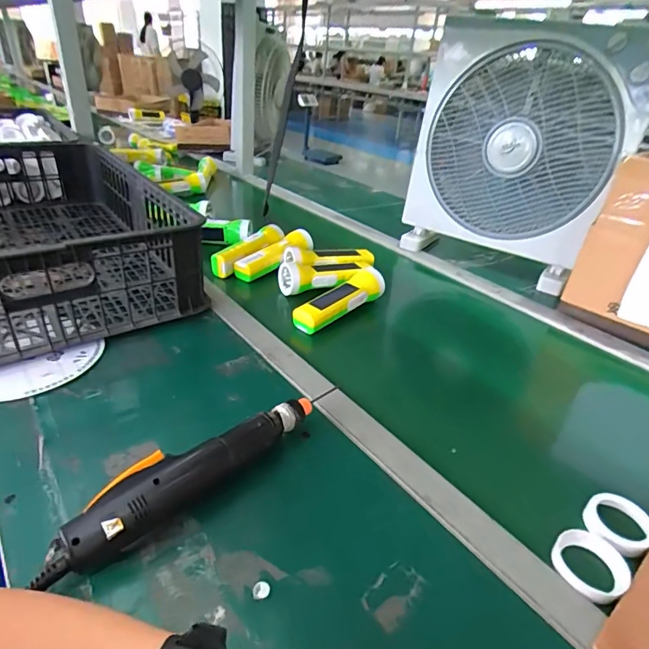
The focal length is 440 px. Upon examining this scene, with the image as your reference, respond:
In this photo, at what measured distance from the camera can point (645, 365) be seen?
2.145 ft

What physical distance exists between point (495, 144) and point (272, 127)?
44.07 inches

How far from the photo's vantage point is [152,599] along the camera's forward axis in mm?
319

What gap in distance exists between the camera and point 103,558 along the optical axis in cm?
32.7

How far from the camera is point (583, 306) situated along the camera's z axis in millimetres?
721

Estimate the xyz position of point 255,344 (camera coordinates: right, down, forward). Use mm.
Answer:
(-93, 27, 598)

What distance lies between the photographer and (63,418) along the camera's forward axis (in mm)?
463

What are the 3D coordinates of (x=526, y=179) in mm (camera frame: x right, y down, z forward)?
(373, -268, 816)

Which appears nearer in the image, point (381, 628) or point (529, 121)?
point (381, 628)

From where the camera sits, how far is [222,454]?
0.395 meters

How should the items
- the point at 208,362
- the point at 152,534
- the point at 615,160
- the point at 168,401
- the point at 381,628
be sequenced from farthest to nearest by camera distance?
the point at 615,160, the point at 208,362, the point at 168,401, the point at 152,534, the point at 381,628

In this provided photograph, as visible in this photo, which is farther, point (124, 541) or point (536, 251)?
point (536, 251)

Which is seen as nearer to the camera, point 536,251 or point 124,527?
point 124,527

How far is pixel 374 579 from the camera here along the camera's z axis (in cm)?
34.1

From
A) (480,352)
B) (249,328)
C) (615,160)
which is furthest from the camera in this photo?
(480,352)

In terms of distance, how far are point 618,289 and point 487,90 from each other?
42.8 cm

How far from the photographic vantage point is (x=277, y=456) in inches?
16.72

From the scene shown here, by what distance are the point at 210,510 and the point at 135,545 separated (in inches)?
2.46

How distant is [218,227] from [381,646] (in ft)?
2.477

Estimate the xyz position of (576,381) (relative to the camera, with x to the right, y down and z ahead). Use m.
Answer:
(0.437, 0.098, 0.765)

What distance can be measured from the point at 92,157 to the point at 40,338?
45.5cm

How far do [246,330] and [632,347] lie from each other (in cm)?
59.3

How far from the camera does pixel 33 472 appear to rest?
1.300 ft
